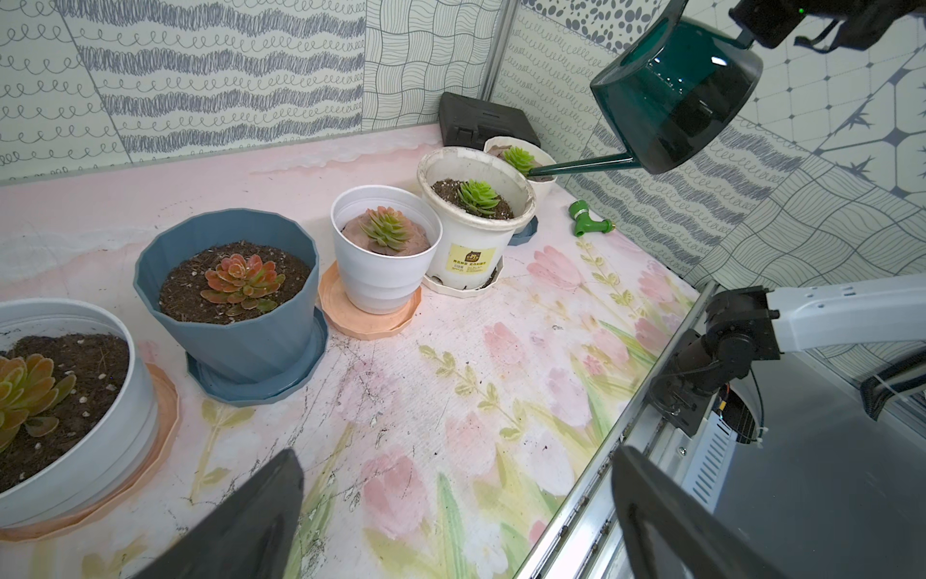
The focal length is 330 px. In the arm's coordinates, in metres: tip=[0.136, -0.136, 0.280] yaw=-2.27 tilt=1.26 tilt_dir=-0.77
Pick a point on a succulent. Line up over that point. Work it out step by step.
Succulent: at (242, 280)
Going straight down, the gripper lands at: (390, 571)
Error right in the image ~ -0.169 m
Error up in the image ~ 0.179 m
Image right, in the arm's axes = (cos(yaw), sin(yaw)) = (cos(-2.27), sin(-2.27)) = (-0.644, -0.765)
Image up, in the arm's axes = (-sin(yaw), cos(yaw)) = (0.765, -0.644)
Move = error right * image right + error up * image up = -0.169 * (-0.644, -0.765) + 0.179 * (0.765, -0.644) = (0.246, 0.014) m
Target = tip + move = (0.136, -0.136) + (0.246, 0.014) = (0.382, -0.122) m
Distance to move = sqrt(0.246**2 + 0.014**2) = 0.246 m
Lined up already (within 0.02 m)? 0.246 >= 0.02, so no
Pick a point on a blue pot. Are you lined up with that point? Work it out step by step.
Blue pot: at (249, 351)
Going straight down, the gripper lands at: (390, 571)
Error right in the image ~ -0.147 m
Error up in the image ~ 0.127 m
Image right, in the arm's axes = (cos(yaw), sin(yaw)) = (cos(-2.27), sin(-2.27)) = (-0.644, -0.765)
Image up, in the arm's axes = (-sin(yaw), cos(yaw)) = (0.765, -0.644)
Move = error right * image right + error up * image up = -0.147 * (-0.644, -0.765) + 0.127 * (0.765, -0.644) = (0.192, 0.031) m
Target = tip + move = (0.136, -0.136) + (0.192, 0.031) = (0.328, -0.105) m
Distance to move = sqrt(0.192**2 + 0.031**2) = 0.194 m
Lined up (within 0.02 m)? 0.194 >= 0.02, so no
